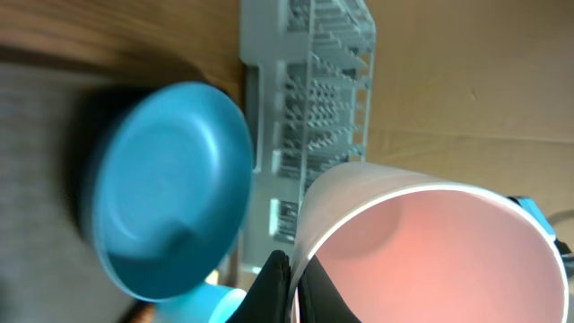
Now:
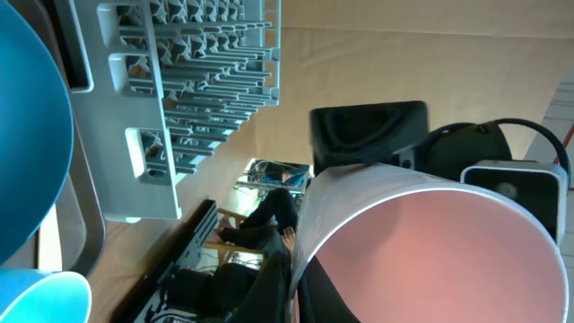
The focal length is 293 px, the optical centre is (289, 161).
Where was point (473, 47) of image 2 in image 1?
[552, 151]
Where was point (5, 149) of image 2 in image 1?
[213, 204]
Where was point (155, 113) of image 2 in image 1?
[296, 189]
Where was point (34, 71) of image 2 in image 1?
[241, 159]
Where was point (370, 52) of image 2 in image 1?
[446, 152]
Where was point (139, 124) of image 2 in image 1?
[282, 196]
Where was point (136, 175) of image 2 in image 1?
[270, 232]
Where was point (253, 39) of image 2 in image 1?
[343, 138]
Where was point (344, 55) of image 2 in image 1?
[422, 153]
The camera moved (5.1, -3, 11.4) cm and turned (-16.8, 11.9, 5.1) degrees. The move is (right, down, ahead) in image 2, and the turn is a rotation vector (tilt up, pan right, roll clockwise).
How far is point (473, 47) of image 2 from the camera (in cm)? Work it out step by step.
Same point in image 1: (552, 151)
Lens distortion: small
With the camera's turn undone = (552, 151) rotated by (16.8, -11.9, -5.1) degrees = (465, 50)
Shift in x = 465 - 473 = -8 px, too small to triangulate
Depth ≈ 69.5 cm
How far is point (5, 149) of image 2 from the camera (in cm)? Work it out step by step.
Same point in image 1: (213, 204)
Lens distortion: small
With the camera's turn undone = (213, 204) rotated by (16.8, -11.9, -5.1) degrees = (144, 127)
Shift in x = 144 - 5 = 139 px
Pixels from centre = 144 - 289 = -145 px
Depth = (focal length * move right - pixels from centre * move ahead) / shift = (293 * 5.1 - (-145) * 11.4) / 139 = (1494.3 - (-1653)) / 139 = 3147.3 / 139 = 22.6 cm
